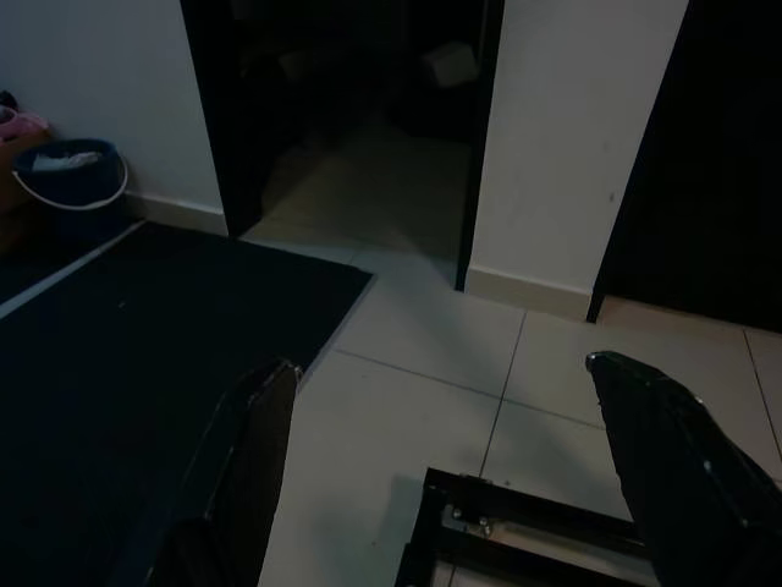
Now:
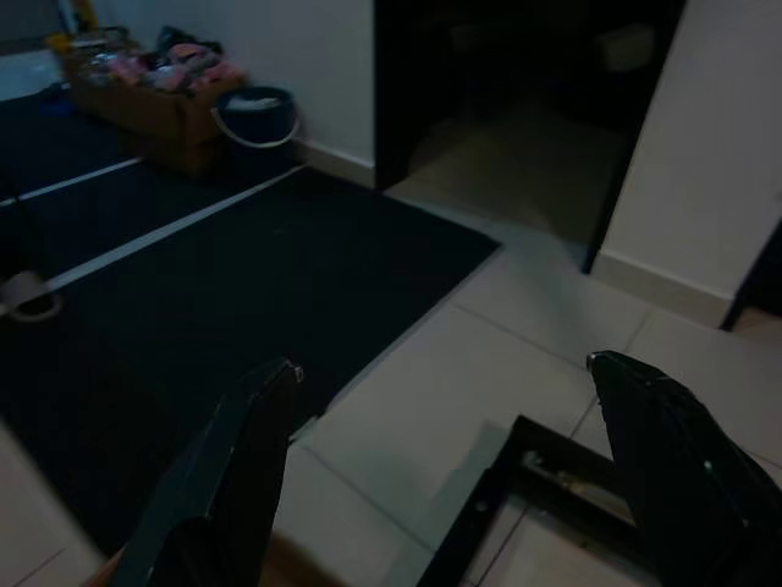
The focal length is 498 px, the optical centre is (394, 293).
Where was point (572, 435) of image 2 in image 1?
[481, 472]
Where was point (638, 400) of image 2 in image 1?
on the gripper
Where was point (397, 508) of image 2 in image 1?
out of view
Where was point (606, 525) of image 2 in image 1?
[534, 564]
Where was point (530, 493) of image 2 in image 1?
[454, 552]
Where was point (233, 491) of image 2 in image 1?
on the gripper
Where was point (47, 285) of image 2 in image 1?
out of view
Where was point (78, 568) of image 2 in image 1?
out of view
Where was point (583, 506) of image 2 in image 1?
[508, 551]
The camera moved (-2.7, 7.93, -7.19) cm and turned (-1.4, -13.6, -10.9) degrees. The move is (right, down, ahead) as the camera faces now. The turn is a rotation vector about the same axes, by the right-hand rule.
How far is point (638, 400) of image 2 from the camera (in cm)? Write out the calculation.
Match in image 1: it moves with the camera, so can't triangulate
Depth ≈ 9.0 cm
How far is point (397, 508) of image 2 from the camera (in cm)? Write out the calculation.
Match in image 1: out of view, so can't triangulate
Depth ≈ 87.9 cm
